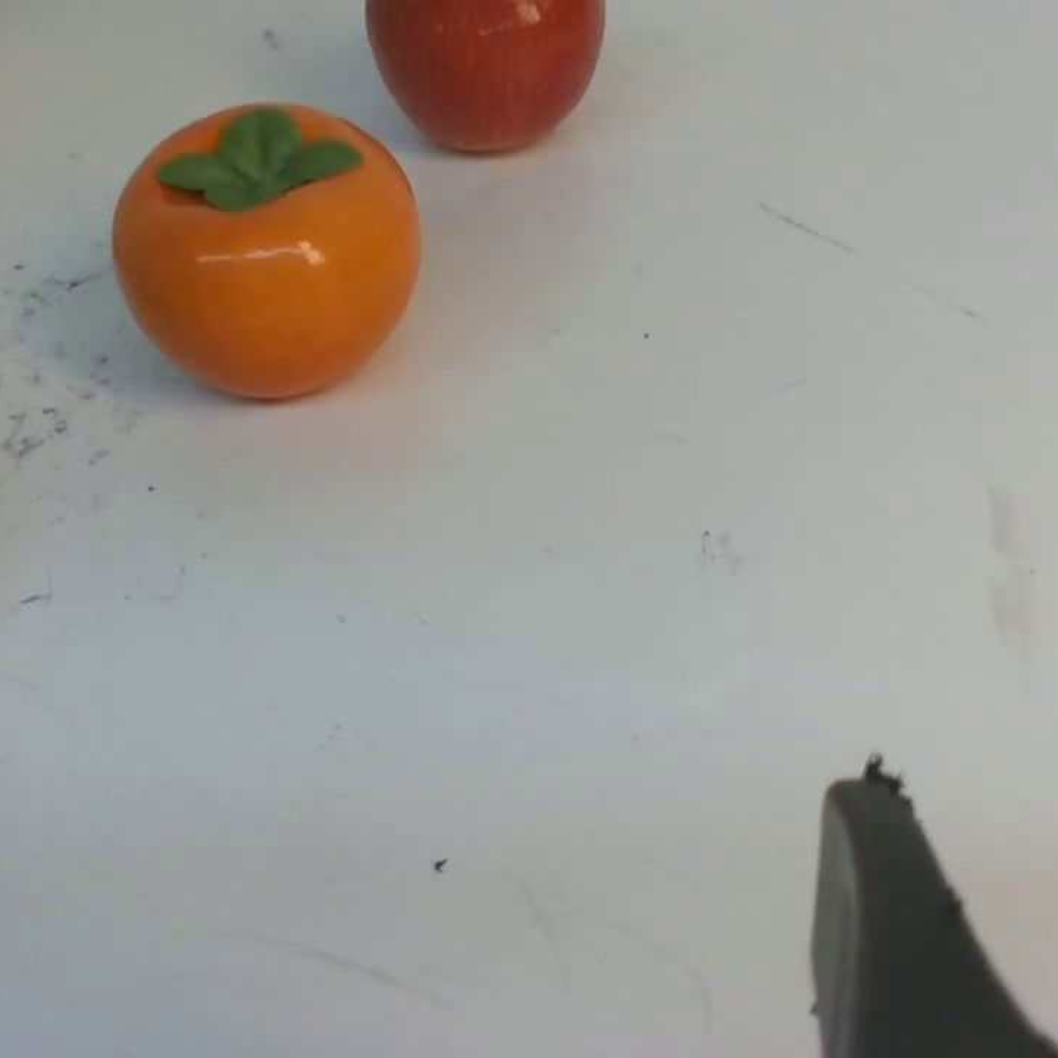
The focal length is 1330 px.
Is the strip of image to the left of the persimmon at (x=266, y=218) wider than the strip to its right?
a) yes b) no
b
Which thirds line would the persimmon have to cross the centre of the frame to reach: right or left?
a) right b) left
a
